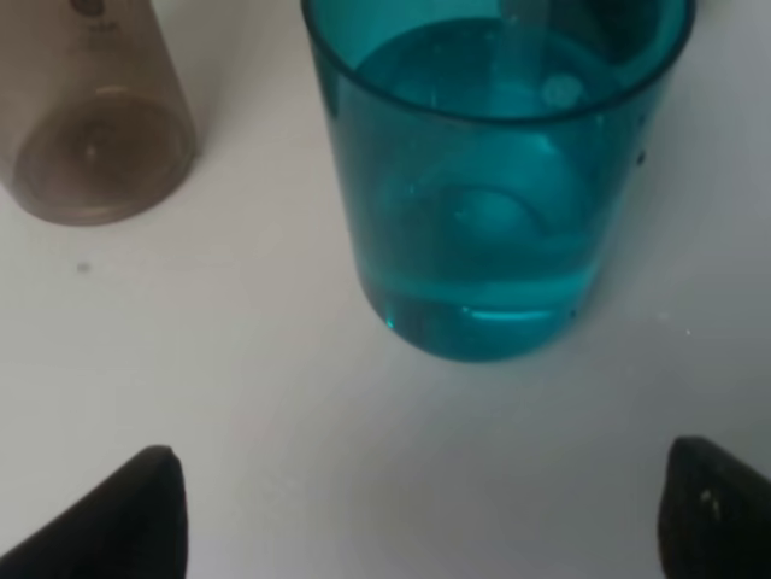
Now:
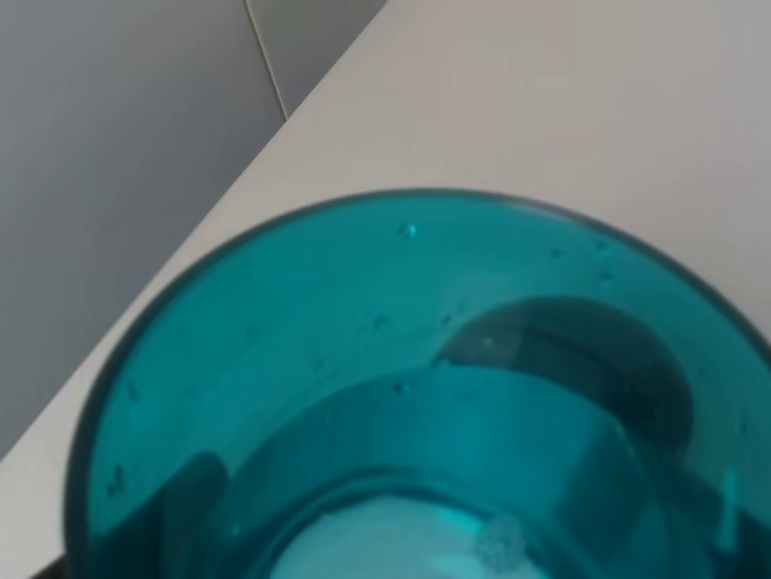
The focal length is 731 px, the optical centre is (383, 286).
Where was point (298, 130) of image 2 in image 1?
out of view
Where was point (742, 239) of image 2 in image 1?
out of view
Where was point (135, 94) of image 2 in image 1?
out of view
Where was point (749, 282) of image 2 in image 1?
out of view
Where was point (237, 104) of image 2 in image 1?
out of view
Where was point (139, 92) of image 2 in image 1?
out of view
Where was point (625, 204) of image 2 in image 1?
out of view
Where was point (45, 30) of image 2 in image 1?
out of view
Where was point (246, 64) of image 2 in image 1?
out of view
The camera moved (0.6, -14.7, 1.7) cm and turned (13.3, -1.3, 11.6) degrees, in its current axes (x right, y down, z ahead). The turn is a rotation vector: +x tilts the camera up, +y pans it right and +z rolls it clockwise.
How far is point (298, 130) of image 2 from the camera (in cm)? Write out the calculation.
Same point in image 1: out of view, so can't triangulate
Depth by eye ~ 49.7 cm
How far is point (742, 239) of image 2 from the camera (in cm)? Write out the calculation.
Same point in image 1: out of view, so can't triangulate
Depth by eye ~ 36.6 cm
